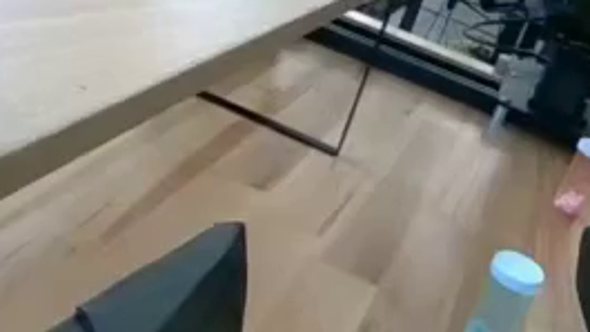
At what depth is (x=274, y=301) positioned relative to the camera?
1.246ft

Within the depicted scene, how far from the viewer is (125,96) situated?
0.656 ft

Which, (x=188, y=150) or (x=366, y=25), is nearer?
(x=188, y=150)

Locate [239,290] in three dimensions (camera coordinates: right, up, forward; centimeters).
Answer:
(-0.7, -1.7, 10.1)

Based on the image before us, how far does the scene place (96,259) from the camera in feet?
1.216

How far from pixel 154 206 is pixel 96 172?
0.043 m

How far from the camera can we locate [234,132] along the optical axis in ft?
1.756

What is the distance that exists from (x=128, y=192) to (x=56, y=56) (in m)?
0.224

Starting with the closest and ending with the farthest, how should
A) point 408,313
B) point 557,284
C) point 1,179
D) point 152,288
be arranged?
point 152,288 < point 1,179 < point 408,313 < point 557,284

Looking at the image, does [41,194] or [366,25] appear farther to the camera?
[366,25]

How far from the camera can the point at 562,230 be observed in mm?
543

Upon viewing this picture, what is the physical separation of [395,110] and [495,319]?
1.098ft

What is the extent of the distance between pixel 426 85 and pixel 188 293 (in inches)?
27.23

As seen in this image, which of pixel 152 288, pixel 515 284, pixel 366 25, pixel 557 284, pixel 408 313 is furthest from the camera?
pixel 366 25

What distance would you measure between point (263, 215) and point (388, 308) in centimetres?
9.8

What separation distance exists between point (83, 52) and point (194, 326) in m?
0.156

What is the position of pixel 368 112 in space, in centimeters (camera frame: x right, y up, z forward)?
(6.6, 4.8, 63.8)

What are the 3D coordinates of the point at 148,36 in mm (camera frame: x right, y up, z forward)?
(-48, 43, 244)

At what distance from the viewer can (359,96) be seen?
0.638 metres

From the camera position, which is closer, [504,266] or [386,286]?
[504,266]

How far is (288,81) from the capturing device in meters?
0.651

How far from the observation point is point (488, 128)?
0.693 metres

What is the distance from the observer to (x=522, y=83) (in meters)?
0.750
